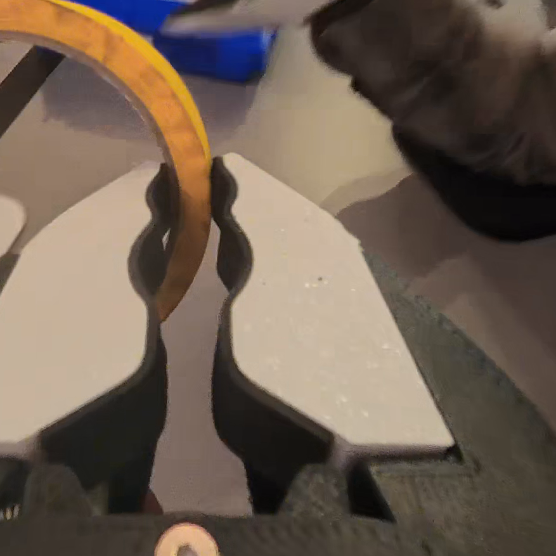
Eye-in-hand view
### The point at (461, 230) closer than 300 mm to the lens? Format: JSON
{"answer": false}

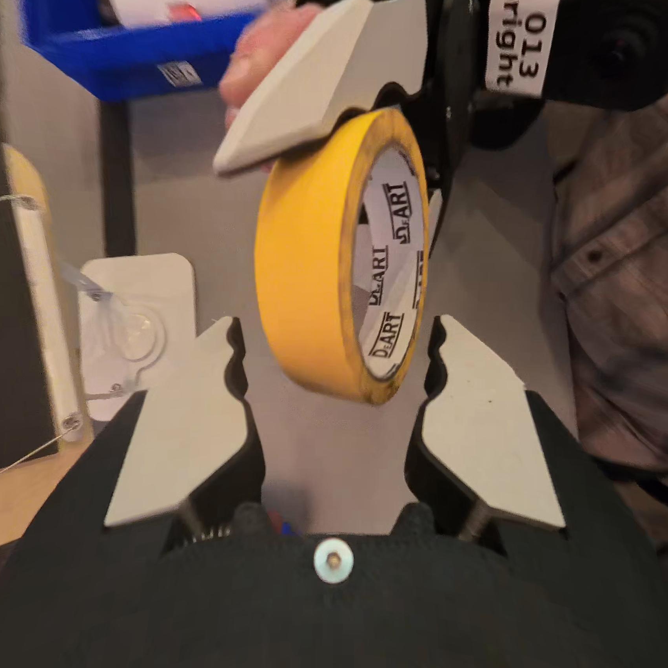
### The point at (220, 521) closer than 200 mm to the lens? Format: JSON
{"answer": true}

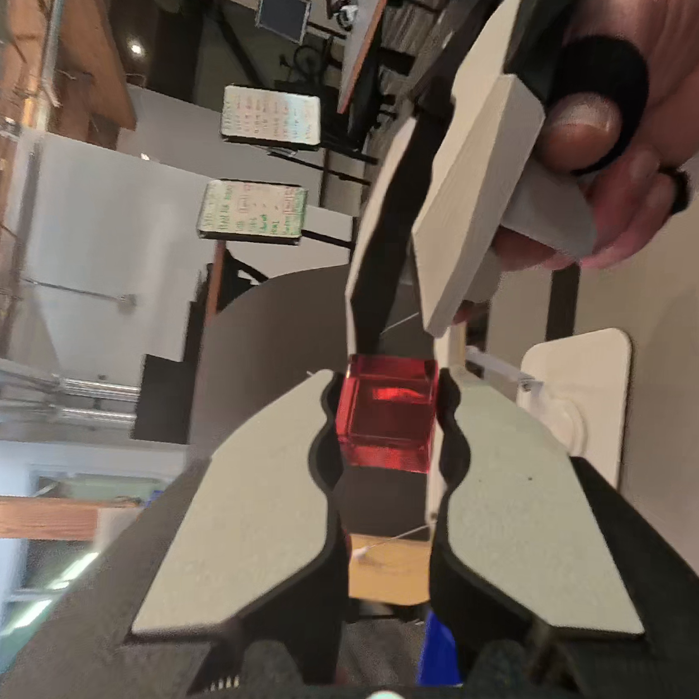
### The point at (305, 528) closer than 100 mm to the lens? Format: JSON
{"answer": true}

